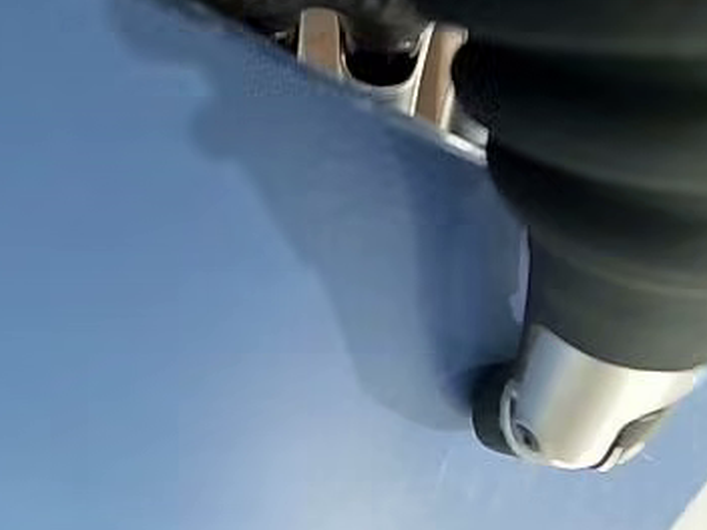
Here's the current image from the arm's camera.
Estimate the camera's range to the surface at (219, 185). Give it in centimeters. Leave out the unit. 7.9
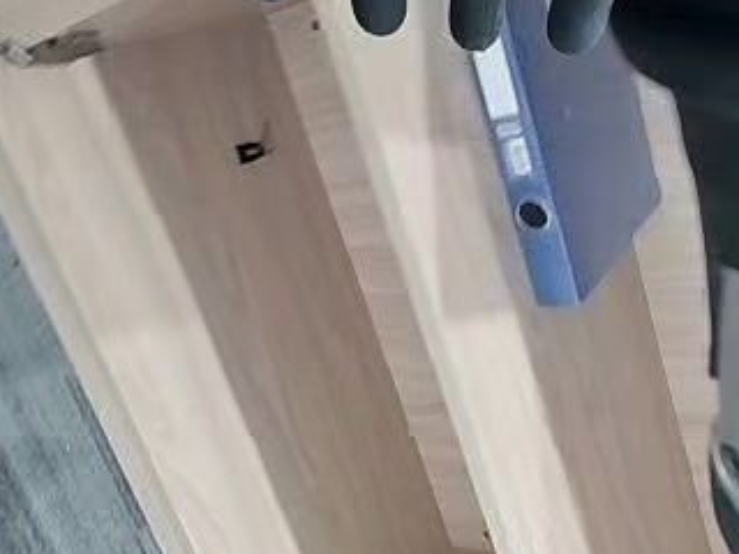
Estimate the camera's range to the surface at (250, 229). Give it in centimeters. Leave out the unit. 75.2
